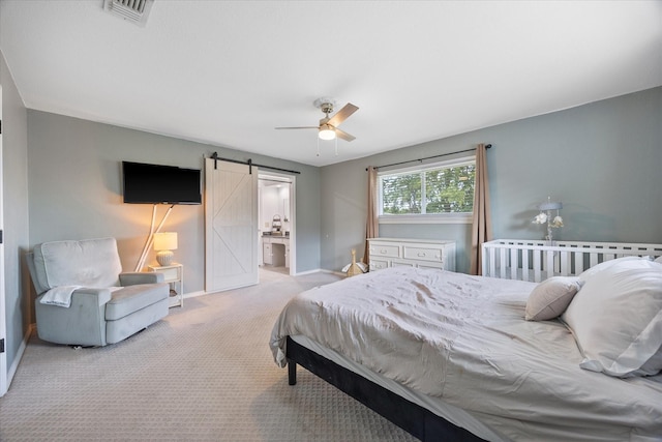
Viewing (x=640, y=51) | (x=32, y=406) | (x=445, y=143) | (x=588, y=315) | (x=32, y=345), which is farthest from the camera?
(x=445, y=143)

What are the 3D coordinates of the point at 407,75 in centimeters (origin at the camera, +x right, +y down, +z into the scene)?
(70, -135, 238)

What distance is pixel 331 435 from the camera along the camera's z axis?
1.49m

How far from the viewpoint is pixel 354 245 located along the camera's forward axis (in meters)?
5.50

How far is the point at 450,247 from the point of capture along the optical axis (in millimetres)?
3906

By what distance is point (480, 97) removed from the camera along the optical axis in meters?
2.83

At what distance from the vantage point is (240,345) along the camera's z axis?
261 centimetres

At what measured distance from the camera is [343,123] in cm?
362

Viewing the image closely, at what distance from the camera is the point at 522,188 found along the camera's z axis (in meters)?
3.43

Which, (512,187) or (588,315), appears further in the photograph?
(512,187)

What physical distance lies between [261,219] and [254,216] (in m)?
2.85

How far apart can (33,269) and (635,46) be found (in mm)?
5687

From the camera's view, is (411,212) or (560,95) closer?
(560,95)

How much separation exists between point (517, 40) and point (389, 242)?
3.03 meters

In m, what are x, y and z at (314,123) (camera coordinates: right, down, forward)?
(-0.22, -1.33, 3.53)

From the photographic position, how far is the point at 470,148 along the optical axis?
3.87 m

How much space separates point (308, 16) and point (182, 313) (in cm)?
366

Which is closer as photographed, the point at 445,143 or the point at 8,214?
the point at 8,214

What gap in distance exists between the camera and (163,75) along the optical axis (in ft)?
7.73

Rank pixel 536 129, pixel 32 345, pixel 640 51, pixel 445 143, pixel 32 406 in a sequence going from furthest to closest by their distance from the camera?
1. pixel 445 143
2. pixel 536 129
3. pixel 32 345
4. pixel 640 51
5. pixel 32 406

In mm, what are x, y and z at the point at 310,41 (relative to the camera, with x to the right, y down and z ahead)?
(-153, -1355, 1947)

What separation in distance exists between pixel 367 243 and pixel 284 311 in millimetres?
3393

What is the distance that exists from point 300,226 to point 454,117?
369 cm
